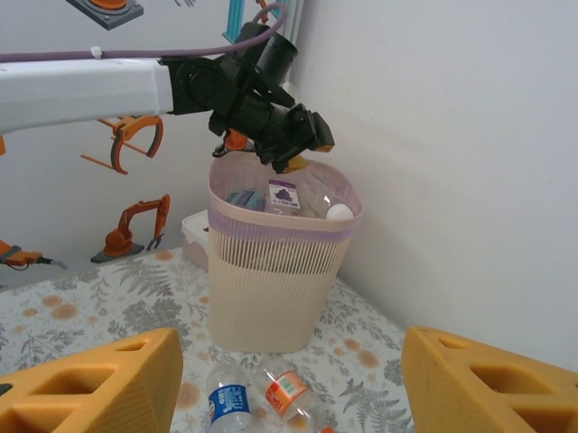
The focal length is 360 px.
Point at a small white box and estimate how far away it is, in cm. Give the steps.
Position in the image: (195, 225)
Edges: (195, 214), (195, 262)
Span in pixels = 262 − 214 = 48 px
Actual span ≈ 11.5 cm
Distance = focal length × actual span ÷ span in pixels = 360 × 11.5 ÷ 48 = 86.2 cm
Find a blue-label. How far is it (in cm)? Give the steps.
Position in the image: (228, 400)
Edges: (209, 408), (246, 396)
Span in pixels = √((246 − 209)² + (408 − 396)²) = 39 px
Actual span ≈ 5.3 cm
Distance = focal length × actual span ÷ span in pixels = 360 × 5.3 ÷ 39 = 48.9 cm
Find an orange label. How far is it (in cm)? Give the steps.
Position in the image: (287, 387)
Edges: (272, 405), (299, 378)
Span in pixels = √((299 − 272)² + (405 − 378)²) = 38 px
Actual span ≈ 5.6 cm
Distance = focal length × actual span ÷ span in pixels = 360 × 5.6 ÷ 38 = 53.1 cm
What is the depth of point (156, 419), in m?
0.079
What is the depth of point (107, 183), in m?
0.767
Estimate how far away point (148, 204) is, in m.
0.857
